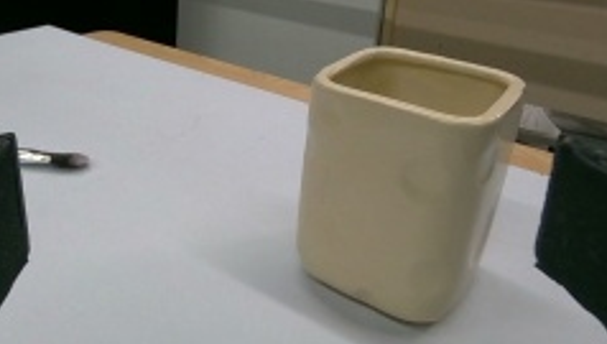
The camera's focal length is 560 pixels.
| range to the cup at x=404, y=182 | 23.4 centimetres |
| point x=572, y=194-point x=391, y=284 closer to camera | point x=572, y=194 |
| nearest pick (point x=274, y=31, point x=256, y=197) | point x=256, y=197 |
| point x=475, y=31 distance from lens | 144.1 centimetres |
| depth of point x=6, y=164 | 8.0 centimetres |
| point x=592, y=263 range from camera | 8.9 centimetres |
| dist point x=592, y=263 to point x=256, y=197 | 28.0 centimetres |
